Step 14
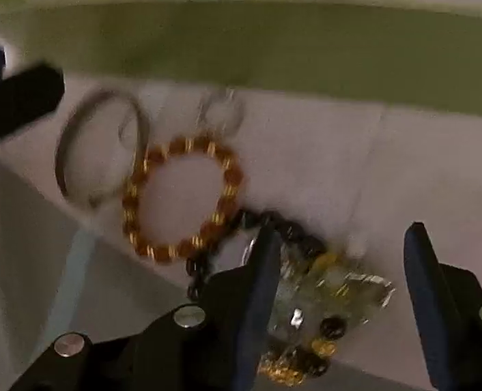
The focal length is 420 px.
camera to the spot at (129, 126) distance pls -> 201 millimetres.
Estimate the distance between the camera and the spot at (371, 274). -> 152 millimetres.
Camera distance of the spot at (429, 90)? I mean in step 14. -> 140 millimetres.
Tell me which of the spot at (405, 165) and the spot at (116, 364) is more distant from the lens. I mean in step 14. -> The spot at (405, 165).
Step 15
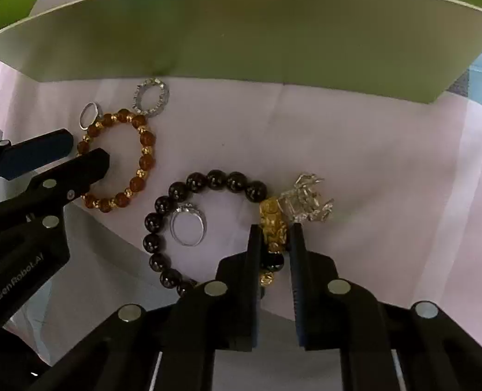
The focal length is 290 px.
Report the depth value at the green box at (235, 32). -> 90 millimetres.
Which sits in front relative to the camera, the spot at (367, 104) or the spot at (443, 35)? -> The spot at (443, 35).
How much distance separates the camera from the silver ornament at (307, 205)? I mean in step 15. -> 121 millimetres.
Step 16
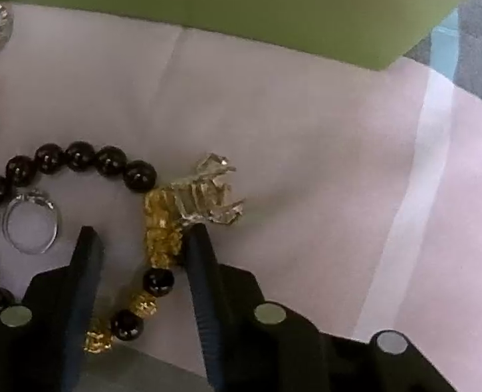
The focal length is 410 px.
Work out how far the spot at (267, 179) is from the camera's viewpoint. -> 130 millimetres.
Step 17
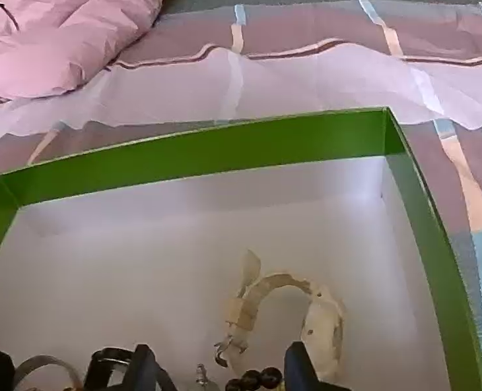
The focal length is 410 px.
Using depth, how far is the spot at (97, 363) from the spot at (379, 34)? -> 478 millimetres.
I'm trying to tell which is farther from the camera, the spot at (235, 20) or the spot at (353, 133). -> The spot at (235, 20).
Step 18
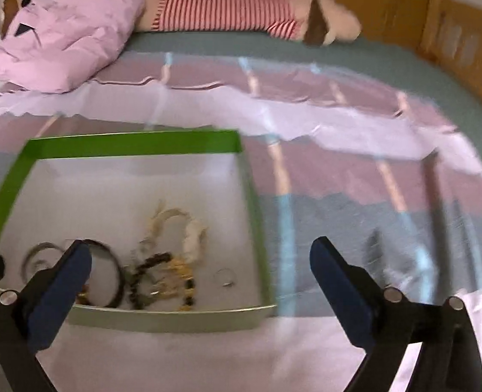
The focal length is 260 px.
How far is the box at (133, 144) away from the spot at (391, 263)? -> 327 millimetres.
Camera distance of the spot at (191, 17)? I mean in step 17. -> 638 millimetres.
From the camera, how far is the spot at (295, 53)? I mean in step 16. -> 137 millimetres.
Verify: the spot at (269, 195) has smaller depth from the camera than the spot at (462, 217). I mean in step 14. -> No.
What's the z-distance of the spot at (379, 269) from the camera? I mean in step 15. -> 114 millimetres.
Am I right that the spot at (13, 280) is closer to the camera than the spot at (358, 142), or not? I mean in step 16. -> Yes.
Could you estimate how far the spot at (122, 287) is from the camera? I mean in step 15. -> 142 millimetres.
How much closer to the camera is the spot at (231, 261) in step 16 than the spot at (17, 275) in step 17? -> 146 millimetres.
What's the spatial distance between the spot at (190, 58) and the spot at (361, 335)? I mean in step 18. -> 683 millimetres.
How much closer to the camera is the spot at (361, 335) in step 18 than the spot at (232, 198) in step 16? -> 57 millimetres.
